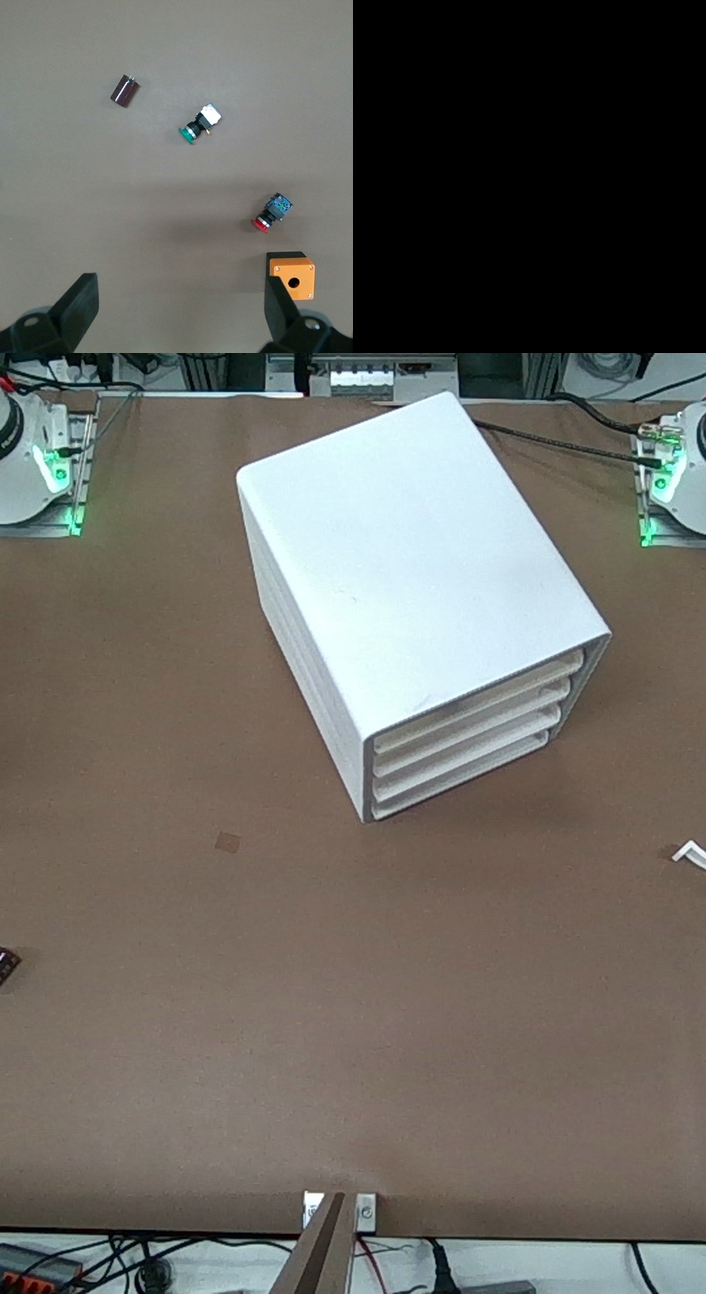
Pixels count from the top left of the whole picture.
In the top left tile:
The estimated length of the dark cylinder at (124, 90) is 5.4 cm.
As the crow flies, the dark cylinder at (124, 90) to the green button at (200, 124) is 15.0 cm.
